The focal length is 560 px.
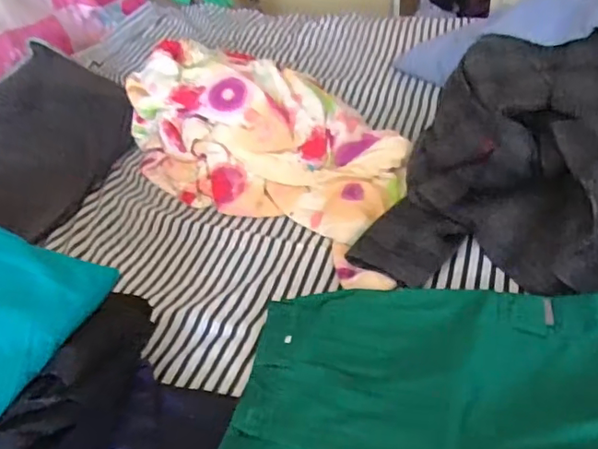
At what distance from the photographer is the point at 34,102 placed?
109.5cm

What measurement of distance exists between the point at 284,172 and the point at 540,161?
1.437ft

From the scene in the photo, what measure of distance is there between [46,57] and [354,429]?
107.8 centimetres

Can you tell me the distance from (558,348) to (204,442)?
17.06 inches

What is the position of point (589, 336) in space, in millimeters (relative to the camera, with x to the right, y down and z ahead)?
(349, 135, 679)

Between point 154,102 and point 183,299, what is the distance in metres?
0.433

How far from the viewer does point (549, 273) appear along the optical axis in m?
0.743

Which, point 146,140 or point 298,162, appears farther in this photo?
point 146,140

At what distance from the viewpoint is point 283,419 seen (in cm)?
62.4

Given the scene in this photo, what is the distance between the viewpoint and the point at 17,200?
1009 millimetres

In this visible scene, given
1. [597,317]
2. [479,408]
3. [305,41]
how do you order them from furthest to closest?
1. [305,41]
2. [597,317]
3. [479,408]

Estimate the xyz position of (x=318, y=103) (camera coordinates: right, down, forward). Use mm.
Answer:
(36, -228, 1062)

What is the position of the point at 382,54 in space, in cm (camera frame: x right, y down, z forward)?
(20.4, -41.4, 137.1)

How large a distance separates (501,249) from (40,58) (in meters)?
1.053

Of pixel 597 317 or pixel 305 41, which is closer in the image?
pixel 597 317

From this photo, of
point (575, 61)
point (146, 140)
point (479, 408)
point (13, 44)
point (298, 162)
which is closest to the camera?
point (479, 408)

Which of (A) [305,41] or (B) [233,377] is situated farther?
(A) [305,41]

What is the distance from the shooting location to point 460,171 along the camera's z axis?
0.840 m

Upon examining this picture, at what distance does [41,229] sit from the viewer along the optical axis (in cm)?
99.8

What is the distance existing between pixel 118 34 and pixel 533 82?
3.940 ft

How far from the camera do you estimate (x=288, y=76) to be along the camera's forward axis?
43.20 inches

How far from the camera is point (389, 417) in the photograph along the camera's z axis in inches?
24.39

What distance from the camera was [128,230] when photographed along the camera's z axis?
3.247 feet
